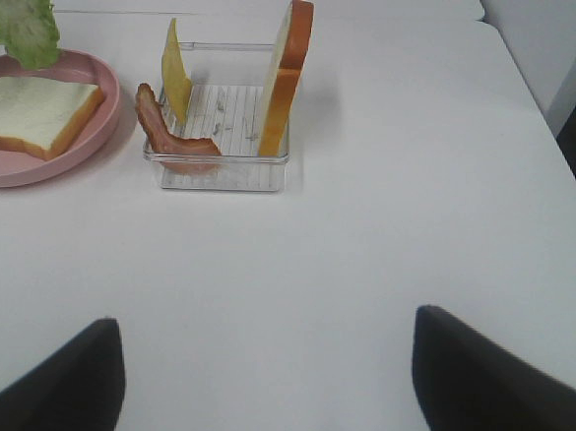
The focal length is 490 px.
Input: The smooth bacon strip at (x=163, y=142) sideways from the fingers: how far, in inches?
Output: Left: 3.2 in
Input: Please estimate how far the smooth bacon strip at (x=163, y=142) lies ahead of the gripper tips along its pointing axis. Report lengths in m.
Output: Approx. 0.345 m
